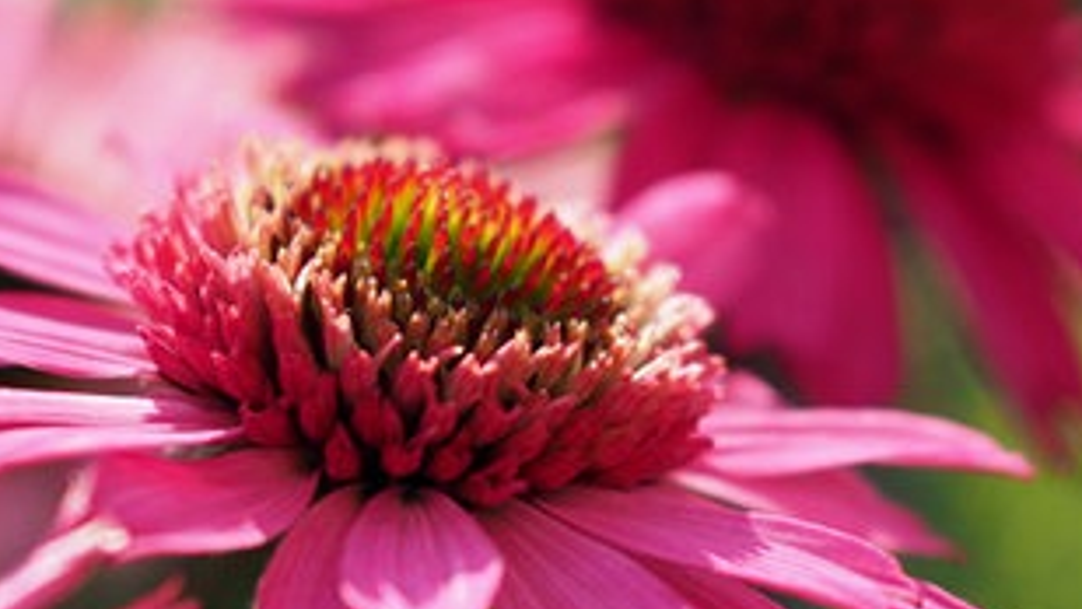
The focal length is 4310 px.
the coneflower disc florets at <421, 327> long side - 3.6 centimetres
the orange flower center at <453, 239> major axis length - 2.1 centimetres
dist the coneflower disc florets at <421, 327> to the pink flower in foreground at <404, 432> - 0.8 centimetres
